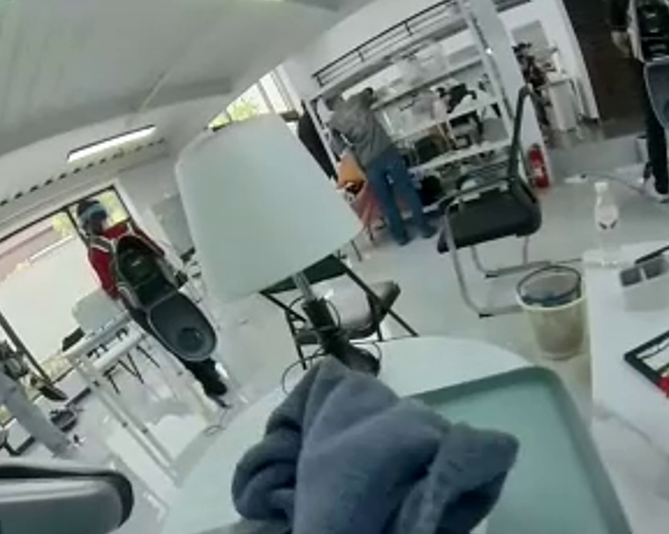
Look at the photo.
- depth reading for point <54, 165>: 3.7 m
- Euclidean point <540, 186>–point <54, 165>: 5.6 m
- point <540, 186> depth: 3.4 m
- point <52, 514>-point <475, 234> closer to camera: Point <52, 514>
